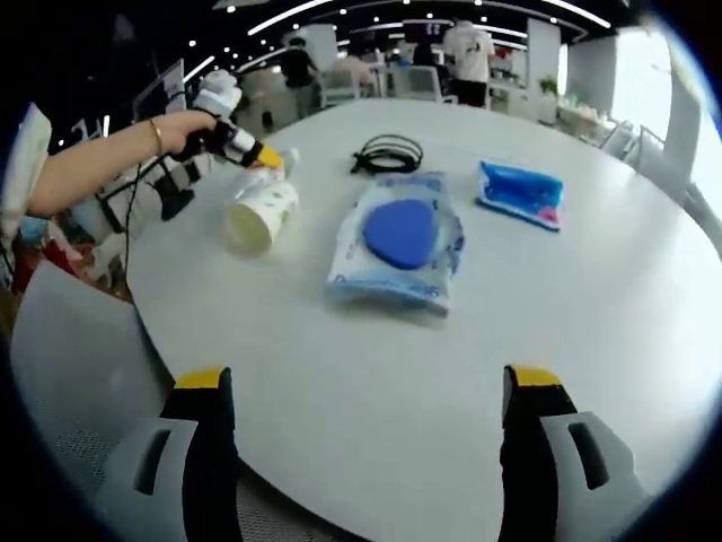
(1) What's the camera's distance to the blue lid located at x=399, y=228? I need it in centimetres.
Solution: 24.9
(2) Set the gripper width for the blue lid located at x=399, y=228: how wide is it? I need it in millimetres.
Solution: 77
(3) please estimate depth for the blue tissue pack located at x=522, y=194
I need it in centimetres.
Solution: 27.0
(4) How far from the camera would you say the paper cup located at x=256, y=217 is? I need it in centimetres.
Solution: 22.6
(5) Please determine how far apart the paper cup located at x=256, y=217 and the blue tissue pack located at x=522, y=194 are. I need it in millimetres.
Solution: 337
